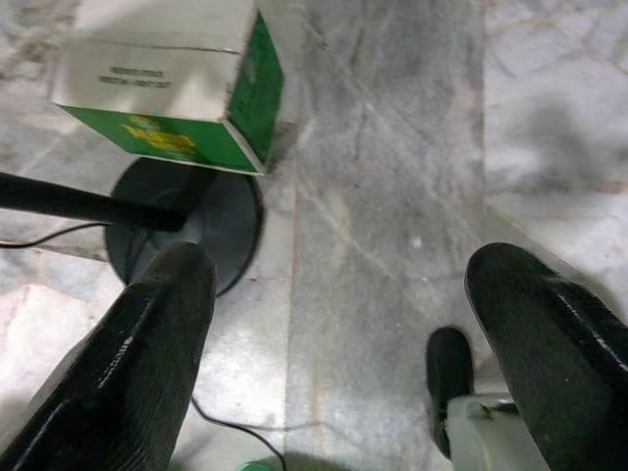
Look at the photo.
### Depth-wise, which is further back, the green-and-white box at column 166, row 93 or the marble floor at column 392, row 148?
The marble floor lies farther out.

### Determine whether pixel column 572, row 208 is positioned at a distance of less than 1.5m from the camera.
Yes

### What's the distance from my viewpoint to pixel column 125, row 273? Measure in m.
About 0.756m from the camera.

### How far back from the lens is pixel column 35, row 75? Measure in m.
I'd estimate 0.884m.

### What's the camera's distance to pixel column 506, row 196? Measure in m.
Around 0.673m.

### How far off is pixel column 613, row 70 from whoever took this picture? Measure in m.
The depth is 0.672m.

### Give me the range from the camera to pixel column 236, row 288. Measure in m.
About 0.729m from the camera.

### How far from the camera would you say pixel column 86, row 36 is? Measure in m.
The camera is 0.610m from pixel column 86, row 36.

